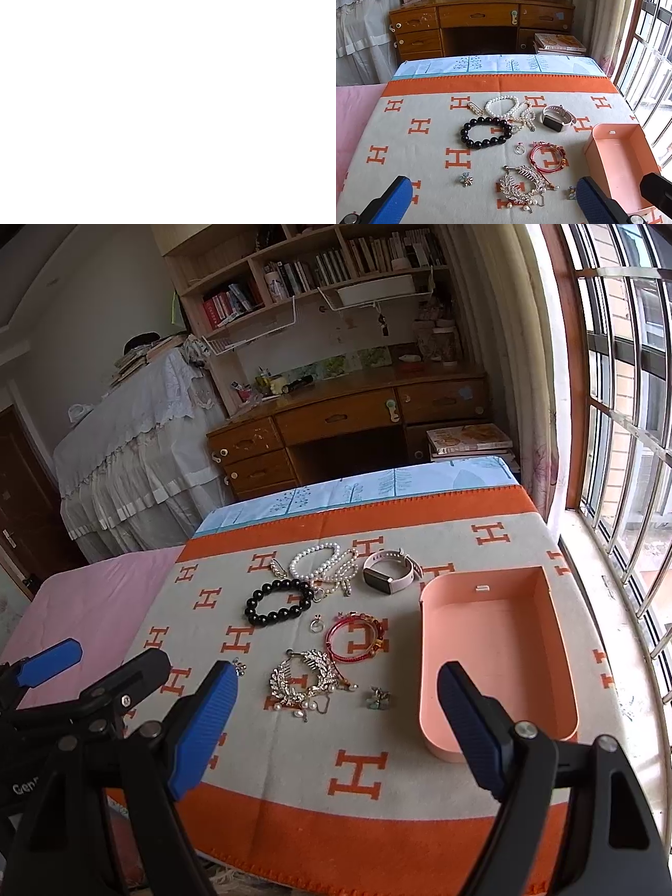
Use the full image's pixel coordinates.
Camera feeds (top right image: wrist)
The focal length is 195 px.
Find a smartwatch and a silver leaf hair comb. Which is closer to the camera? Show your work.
Smartwatch: at (557, 119), depth ≈ 40.4 cm
Silver leaf hair comb: at (521, 187), depth ≈ 30.4 cm
Comparison: 30.4 < 40.4
Answer: silver leaf hair comb
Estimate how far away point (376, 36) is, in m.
1.08
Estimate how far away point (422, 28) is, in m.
1.11
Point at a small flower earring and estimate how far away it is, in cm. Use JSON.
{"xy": [466, 180], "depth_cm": 30.8}
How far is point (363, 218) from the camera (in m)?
0.07
